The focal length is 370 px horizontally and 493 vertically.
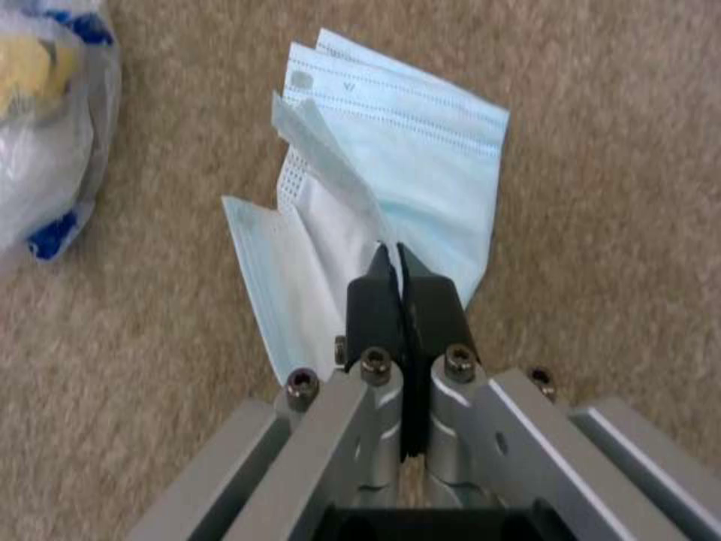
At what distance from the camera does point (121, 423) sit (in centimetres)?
14.5

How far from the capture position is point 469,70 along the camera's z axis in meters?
0.155

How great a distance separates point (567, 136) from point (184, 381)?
0.563ft

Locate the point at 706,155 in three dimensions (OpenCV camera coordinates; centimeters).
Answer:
(13.2, -3.3, 13.6)

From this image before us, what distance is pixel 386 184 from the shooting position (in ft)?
0.494

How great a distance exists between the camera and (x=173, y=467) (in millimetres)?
139

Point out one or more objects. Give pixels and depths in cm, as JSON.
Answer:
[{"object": "blue mask", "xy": [405, 151], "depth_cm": 15.2}]

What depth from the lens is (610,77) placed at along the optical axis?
14.6 centimetres

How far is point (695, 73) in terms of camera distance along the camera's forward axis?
0.142m

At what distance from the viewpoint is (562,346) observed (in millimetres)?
130

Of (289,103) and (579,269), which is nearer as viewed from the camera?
(579,269)

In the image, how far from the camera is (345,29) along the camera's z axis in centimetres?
16.6

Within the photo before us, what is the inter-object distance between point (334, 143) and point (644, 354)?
132mm

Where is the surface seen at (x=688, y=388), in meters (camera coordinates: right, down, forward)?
(0.113, 0.031, 0.122)

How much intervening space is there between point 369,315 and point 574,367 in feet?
0.255

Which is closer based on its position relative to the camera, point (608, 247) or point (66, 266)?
point (608, 247)

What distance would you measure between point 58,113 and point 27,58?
16mm
